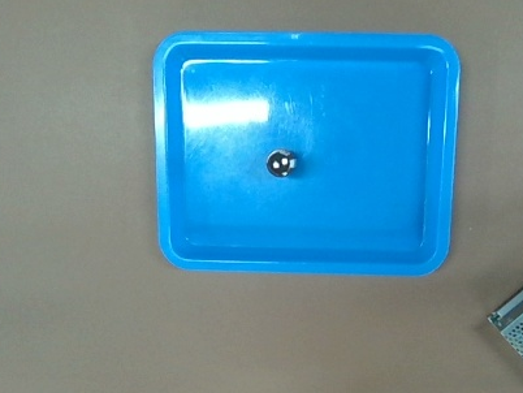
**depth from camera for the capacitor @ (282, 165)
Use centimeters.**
Estimated at 54.2 centimeters.

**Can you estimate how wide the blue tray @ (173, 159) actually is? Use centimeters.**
Around 33.5 centimeters, I'd say.

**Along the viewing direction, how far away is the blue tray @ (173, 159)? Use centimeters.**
About 57.8 centimeters.

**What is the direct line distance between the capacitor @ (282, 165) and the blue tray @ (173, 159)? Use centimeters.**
Around 13.4 centimeters, point to point.

